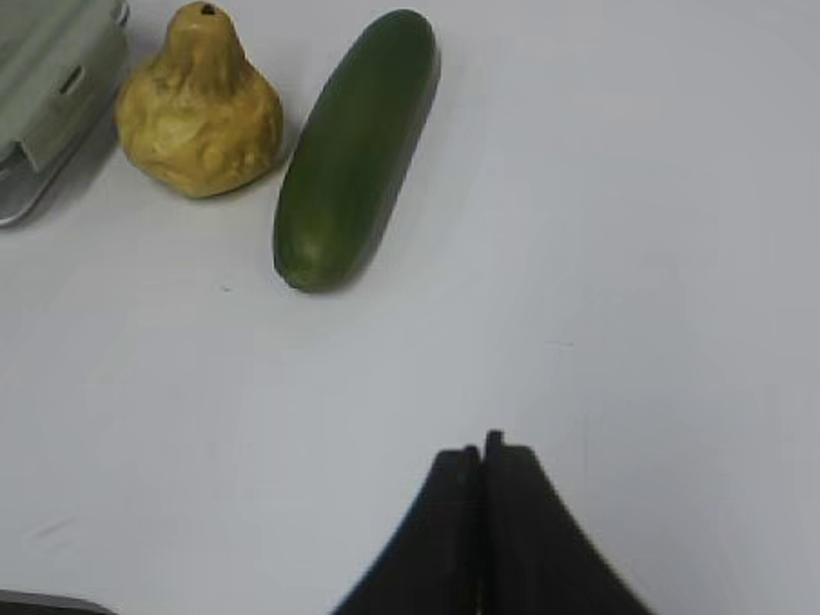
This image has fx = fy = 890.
Input: Dragging a cursor across the photo from the left edge to the right edge, which would it pass first, the pear or the cucumber?
Output: The pear.
Input: If the camera panned right, would the pear's distance from the centre of the view grow?
Output: Yes.
